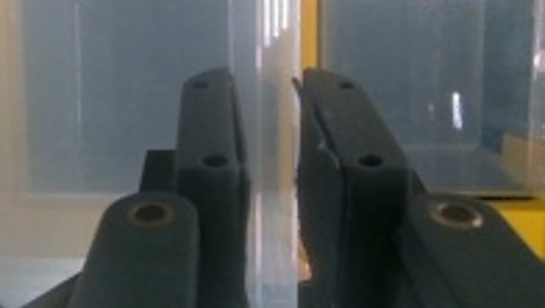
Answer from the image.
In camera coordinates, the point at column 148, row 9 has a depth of 17 centimetres.
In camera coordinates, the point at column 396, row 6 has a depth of 18 centimetres.
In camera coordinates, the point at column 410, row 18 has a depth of 18 centimetres.
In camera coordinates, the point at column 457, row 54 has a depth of 19 centimetres.
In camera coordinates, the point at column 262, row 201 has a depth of 9 centimetres.
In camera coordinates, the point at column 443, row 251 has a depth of 7 centimetres.
